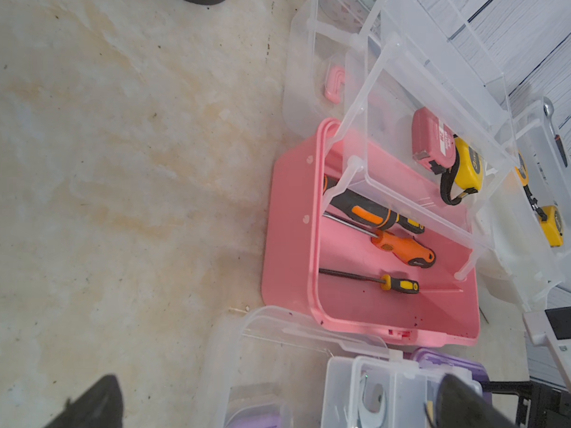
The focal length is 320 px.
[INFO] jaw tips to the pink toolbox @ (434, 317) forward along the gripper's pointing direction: 21.2 centimeters
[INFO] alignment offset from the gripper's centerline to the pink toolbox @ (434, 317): right 19.4 centimeters / down 19.1 centimeters
